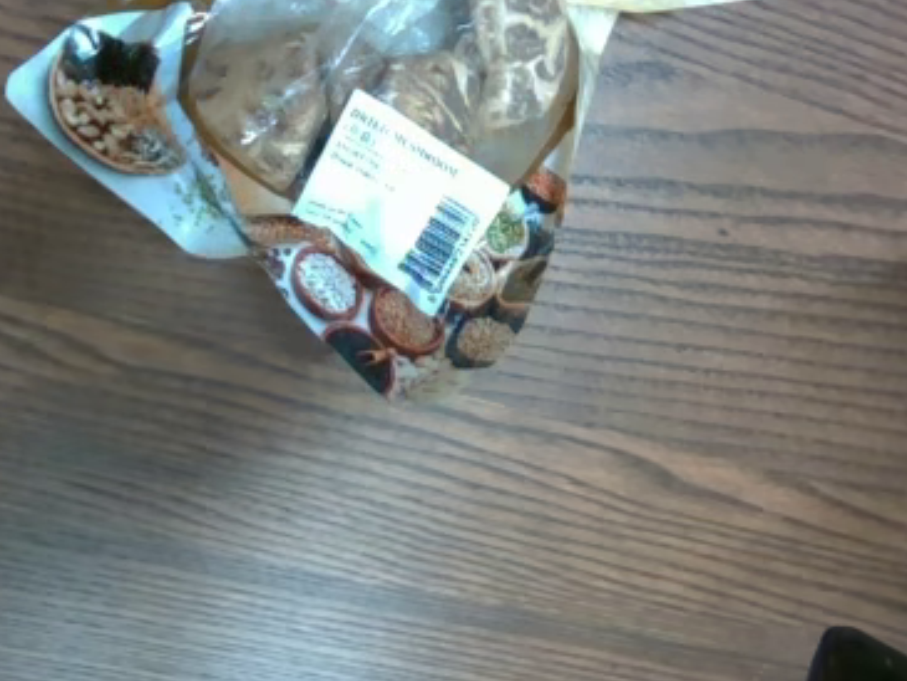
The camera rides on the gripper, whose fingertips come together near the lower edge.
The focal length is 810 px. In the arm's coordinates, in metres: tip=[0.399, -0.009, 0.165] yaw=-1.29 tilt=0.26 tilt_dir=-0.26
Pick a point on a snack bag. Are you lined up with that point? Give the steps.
Snack bag: pixel (319, 93)
Where the gripper would land: (295, 363)
Offset right in the picture ≈ 0.005 m
Offset up in the picture ≈ 0.078 m
Picture right, in the arm's axes = (cos(yaw), sin(yaw)) = (cos(-1.29), sin(-1.29)) = (0.277, -0.961)
Picture up, in the arm's axes = (-sin(yaw), cos(yaw)) = (0.961, 0.277)
Move = offset right · picture right + offset up · picture up = 0.005 · (0.277, -0.961) + 0.078 · (0.961, 0.277) = (0.076, 0.017) m
Target = tip + move = (0.399, -0.009) + (0.076, 0.017) = (0.475, 0.008) m
Length of the move = √(0.076² + 0.017²) = 0.078 m
Lined up (within 0.02 m)? 0.078 ≥ 0.02, so no
